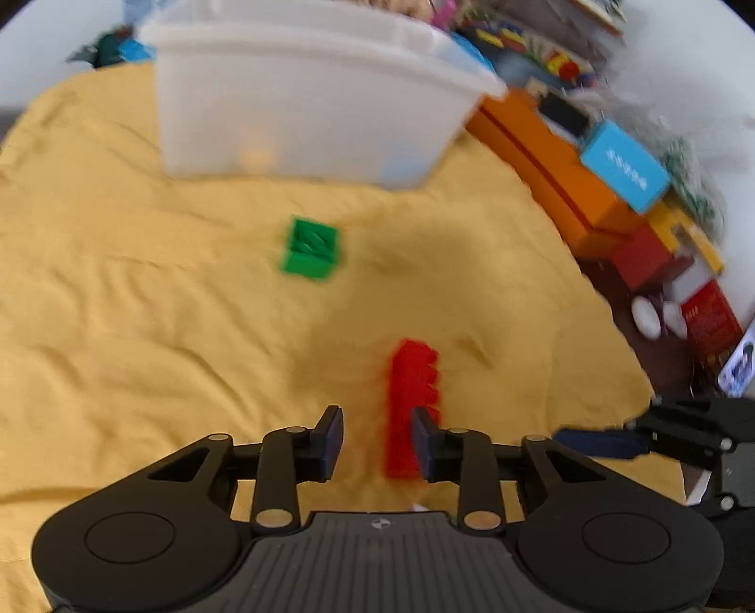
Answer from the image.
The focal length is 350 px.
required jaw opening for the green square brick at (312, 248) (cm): 3
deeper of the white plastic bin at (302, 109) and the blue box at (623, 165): blue box
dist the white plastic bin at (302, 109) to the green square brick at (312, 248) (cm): 11
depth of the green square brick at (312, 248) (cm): 21
